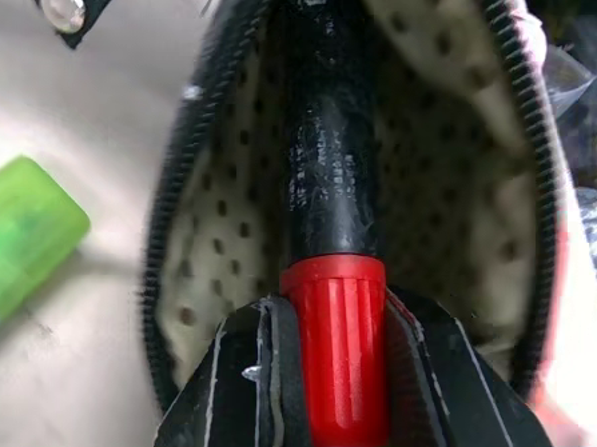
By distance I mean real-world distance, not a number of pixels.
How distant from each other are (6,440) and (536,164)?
0.127 m

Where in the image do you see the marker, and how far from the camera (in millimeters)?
[337, 266], 87 millimeters

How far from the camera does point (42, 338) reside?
0.130m

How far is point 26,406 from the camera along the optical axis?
0.121 meters

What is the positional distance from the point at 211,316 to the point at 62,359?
0.156 ft

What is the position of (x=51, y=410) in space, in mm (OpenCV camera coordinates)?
(-62, 47, 125)

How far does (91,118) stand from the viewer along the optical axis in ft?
0.534

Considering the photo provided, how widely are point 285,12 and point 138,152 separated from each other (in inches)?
3.30

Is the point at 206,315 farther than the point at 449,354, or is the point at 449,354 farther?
the point at 206,315

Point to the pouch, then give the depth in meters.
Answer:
[441, 187], 0.113 meters

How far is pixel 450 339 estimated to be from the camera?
76mm

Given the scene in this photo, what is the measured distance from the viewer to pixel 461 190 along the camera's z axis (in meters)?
0.110

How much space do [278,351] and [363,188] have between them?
0.117 feet

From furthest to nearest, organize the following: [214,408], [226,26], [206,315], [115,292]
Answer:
[115,292], [206,315], [226,26], [214,408]

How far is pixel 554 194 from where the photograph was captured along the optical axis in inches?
3.72

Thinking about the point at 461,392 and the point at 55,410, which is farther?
the point at 55,410

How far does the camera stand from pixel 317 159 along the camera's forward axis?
0.097 metres

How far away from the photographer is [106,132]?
16.5 cm

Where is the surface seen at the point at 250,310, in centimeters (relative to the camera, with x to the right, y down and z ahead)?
(-0.8, 1.4, 8.5)
